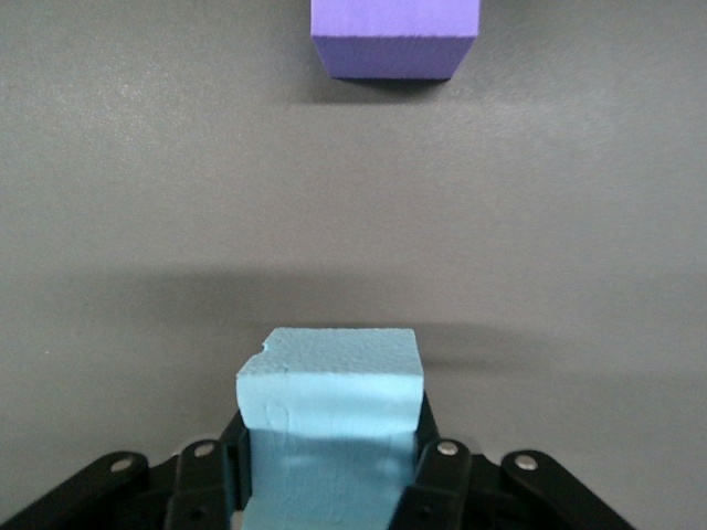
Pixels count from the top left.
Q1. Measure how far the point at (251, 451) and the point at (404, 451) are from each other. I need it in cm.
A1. about 4.7 cm

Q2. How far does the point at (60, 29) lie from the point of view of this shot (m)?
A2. about 0.218 m

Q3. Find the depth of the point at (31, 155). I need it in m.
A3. about 0.230 m

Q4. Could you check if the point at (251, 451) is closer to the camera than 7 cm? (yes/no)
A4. no

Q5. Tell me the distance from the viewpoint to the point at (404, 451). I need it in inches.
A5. about 5.0 in

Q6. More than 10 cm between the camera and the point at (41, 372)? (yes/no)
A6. yes

